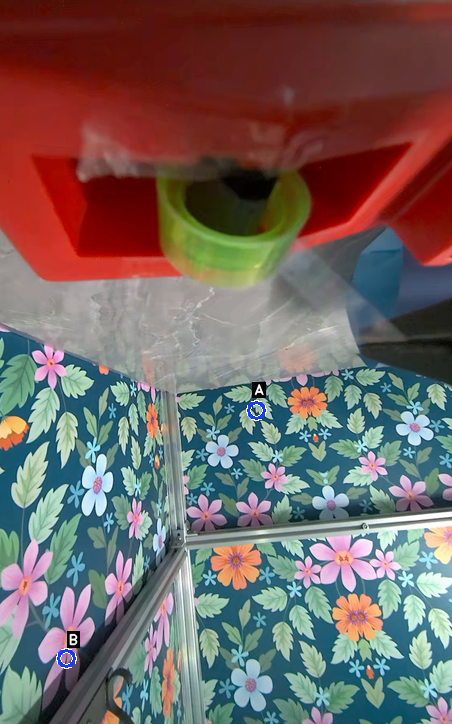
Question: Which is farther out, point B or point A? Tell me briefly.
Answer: Point A.

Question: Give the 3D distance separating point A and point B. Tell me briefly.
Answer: Approximately 590 millimetres.

